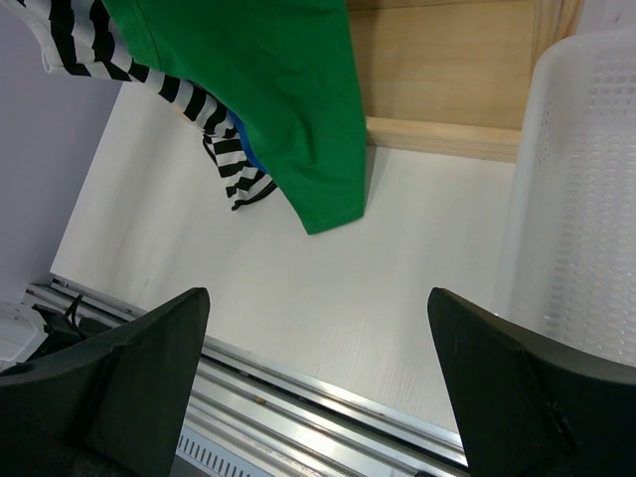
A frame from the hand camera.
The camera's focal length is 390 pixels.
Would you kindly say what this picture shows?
It shows a robot gripper's view of a white surface with green and striped fabric, a light wooden structure and a white perforated basket.
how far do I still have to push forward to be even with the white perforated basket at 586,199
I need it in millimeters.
The approach depth from the fingertips to the white perforated basket at 586,199 is about 212 mm.
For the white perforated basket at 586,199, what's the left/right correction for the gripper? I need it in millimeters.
Lining my fingers up with the white perforated basket at 586,199 takes a sideways move of 279 mm to the right.
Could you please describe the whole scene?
Green fabric and black-and-white striped fabric hang over a plain white surface, next to a light wooden frame or box. A white perforated plastic basket stands on the right, and metal rails run along the edge of the surface at the bottom. Two dark gripper fingers reach in from the lower corners.
